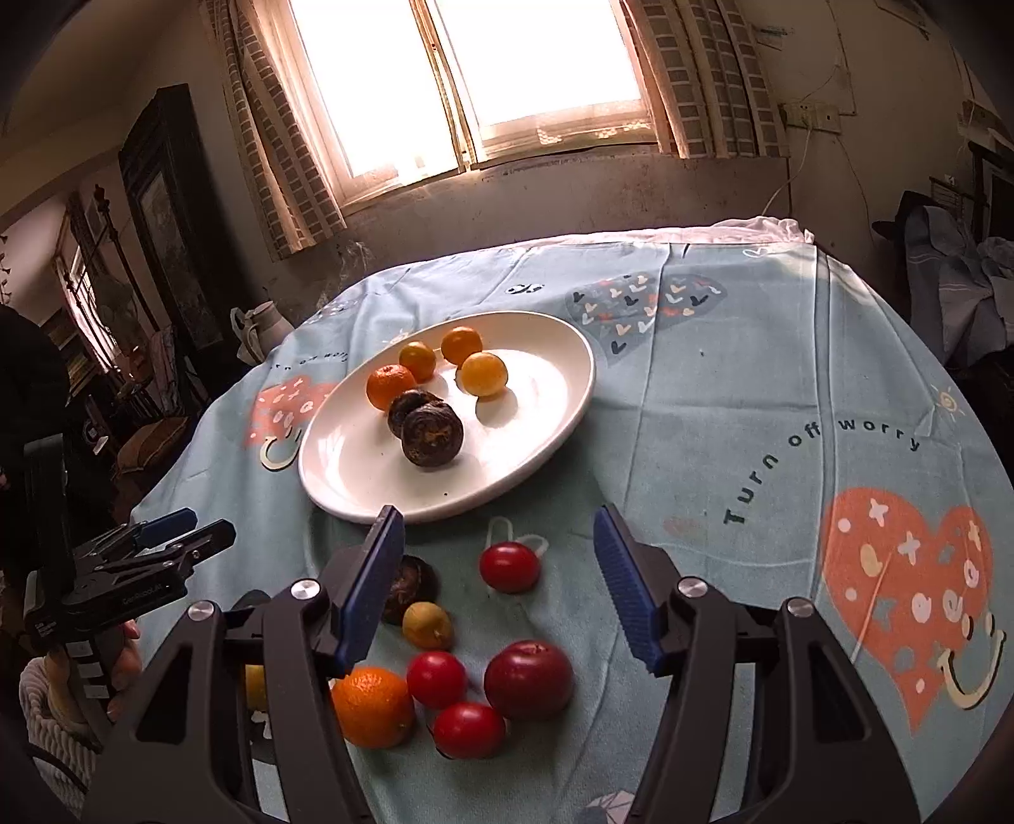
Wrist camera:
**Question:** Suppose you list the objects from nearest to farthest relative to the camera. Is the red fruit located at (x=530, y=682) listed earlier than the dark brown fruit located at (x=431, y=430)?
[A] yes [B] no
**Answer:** [A] yes

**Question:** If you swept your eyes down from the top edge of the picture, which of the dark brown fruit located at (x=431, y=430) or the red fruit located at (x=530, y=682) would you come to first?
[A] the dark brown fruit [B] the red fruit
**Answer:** [A] the dark brown fruit

